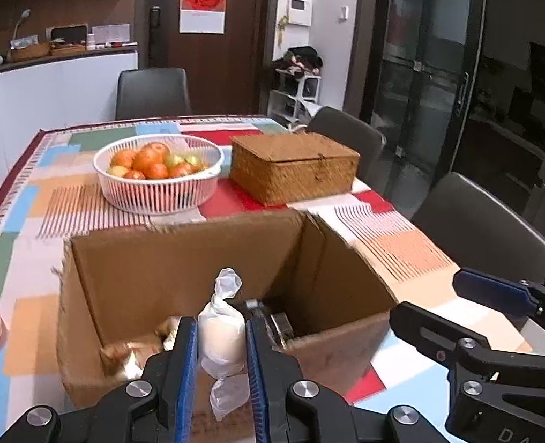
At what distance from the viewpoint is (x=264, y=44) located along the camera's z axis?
2162 mm

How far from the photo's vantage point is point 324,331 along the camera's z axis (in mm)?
322

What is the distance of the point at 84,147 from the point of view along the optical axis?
0.807m

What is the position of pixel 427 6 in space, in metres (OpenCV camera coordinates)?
(0.854, -1.111, 1.310)

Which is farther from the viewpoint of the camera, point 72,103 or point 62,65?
point 72,103

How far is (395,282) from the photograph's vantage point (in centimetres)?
48.8

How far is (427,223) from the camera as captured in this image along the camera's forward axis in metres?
0.719

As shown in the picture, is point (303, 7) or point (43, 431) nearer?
point (43, 431)

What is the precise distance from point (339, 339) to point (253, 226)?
5.57 inches

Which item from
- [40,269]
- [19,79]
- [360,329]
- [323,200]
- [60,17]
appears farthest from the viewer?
[60,17]

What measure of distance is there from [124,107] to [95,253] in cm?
147.7

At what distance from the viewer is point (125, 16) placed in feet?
5.396

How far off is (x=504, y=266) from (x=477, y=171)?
9.480 feet

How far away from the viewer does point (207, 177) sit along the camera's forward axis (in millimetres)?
544

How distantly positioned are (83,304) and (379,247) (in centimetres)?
47.6

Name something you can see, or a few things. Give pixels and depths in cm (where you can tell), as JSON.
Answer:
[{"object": "white basket", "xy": [158, 196], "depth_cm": 52.1}, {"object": "cardboard box", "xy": [84, 361]}, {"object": "wicker box", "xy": [294, 168], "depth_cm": 61.1}, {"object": "wrapped white candy", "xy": [222, 341], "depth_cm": 11.5}]

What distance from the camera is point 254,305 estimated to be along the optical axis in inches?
13.89

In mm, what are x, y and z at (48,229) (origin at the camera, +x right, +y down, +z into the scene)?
(-376, 9, 464)
